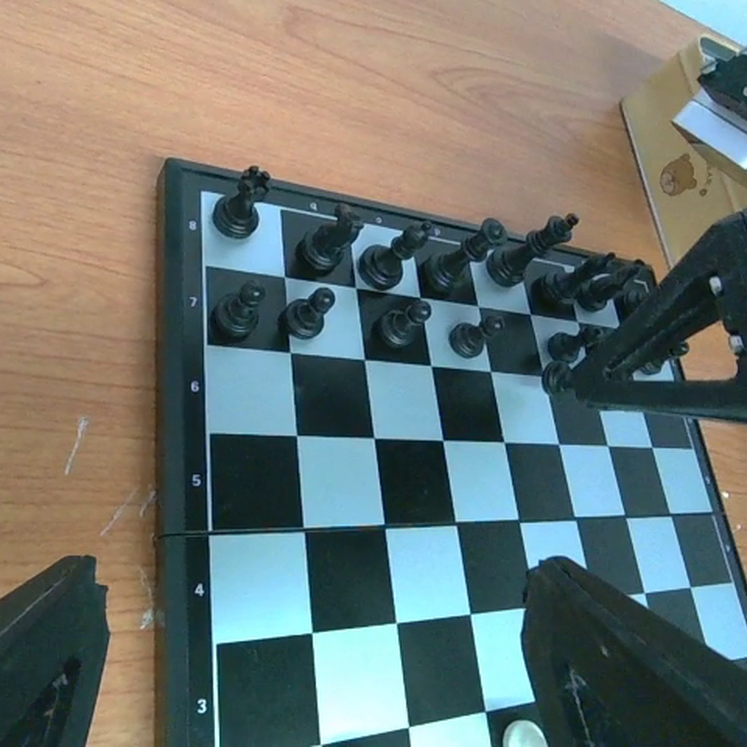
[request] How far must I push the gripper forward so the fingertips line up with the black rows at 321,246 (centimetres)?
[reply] 16.4 cm.
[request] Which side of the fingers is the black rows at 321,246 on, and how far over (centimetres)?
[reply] 0.2 cm right.
